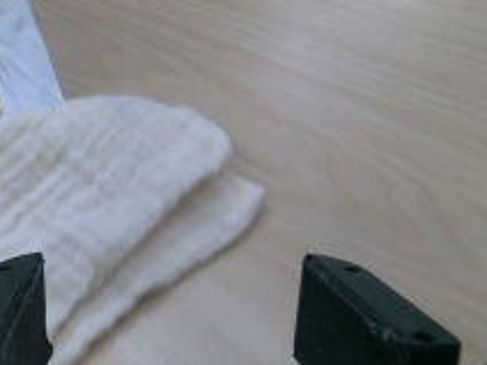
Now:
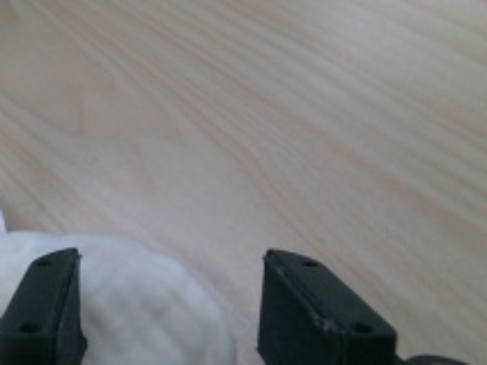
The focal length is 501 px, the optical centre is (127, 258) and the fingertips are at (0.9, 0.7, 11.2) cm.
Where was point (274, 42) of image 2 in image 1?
[234, 17]
